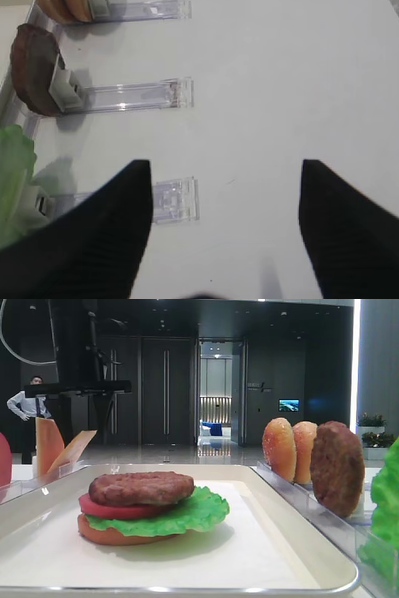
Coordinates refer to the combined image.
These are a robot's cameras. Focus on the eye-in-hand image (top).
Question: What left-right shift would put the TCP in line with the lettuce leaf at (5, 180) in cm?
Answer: Just about 14.9cm left.

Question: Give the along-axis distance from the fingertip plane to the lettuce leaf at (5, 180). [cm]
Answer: 11.0cm from the fingertips.

